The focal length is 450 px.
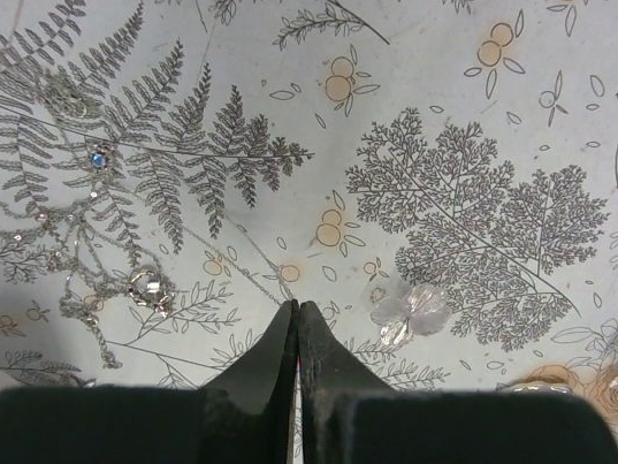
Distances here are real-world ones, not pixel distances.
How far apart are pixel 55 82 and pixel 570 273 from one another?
234 millimetres

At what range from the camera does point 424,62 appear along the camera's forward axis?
7.03 inches

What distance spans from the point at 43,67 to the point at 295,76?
9.5 centimetres

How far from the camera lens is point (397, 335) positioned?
0.693 feet

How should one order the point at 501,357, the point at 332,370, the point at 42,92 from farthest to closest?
the point at 501,357, the point at 42,92, the point at 332,370

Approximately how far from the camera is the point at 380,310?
0.207 m

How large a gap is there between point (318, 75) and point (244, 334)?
11.6 centimetres

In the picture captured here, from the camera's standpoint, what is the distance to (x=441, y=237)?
0.654ft

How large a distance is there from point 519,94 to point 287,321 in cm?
13.8

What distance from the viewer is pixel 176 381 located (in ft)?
0.689

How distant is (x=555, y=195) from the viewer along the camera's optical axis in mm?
198

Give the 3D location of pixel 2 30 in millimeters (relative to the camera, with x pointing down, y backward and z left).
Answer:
(-73, -164, 112)

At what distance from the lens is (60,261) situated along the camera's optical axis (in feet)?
0.621

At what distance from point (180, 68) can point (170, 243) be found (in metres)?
0.070

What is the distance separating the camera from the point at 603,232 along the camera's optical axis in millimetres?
205

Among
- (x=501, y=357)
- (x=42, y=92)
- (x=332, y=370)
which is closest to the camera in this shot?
(x=332, y=370)

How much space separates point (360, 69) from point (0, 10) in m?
0.133

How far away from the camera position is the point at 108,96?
17.3 centimetres

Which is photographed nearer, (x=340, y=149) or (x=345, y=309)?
(x=340, y=149)

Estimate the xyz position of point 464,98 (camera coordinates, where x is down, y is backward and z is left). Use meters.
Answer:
(-0.053, -0.184, -0.062)

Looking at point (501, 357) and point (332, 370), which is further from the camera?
point (501, 357)

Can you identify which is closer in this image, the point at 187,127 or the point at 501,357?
the point at 187,127

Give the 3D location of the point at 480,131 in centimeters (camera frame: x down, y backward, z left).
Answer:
(-4.1, -18.8, -7.0)
